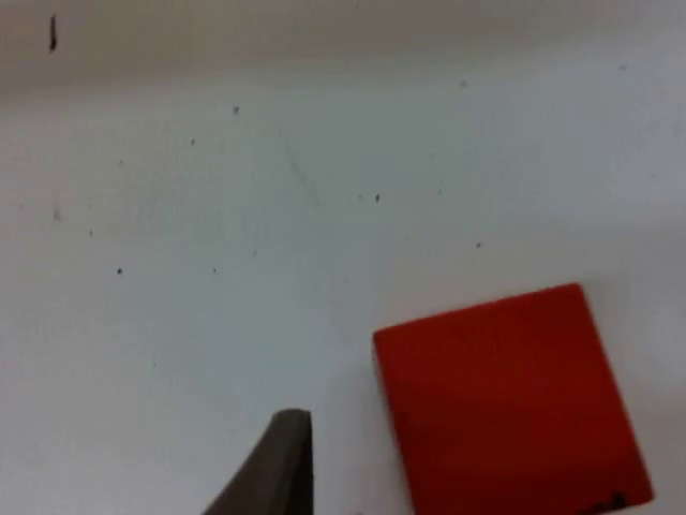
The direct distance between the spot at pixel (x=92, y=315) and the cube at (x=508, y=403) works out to 12.8 centimeters.
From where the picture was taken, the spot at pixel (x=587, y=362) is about 14.6 centimeters away.
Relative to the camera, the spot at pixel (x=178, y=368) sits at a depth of 19.8 centimeters.
